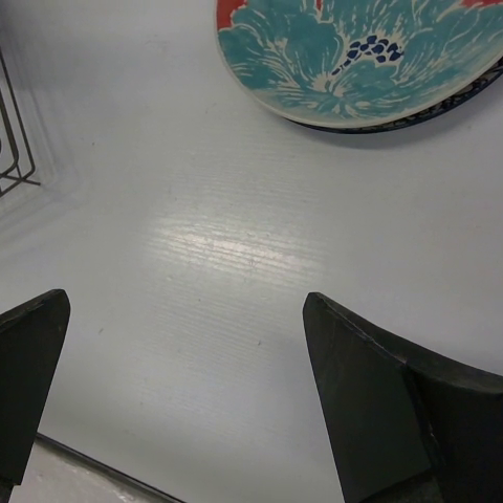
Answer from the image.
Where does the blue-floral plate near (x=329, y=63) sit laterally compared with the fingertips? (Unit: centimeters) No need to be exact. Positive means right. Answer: 10
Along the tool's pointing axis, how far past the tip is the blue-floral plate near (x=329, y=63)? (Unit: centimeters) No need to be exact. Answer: 22
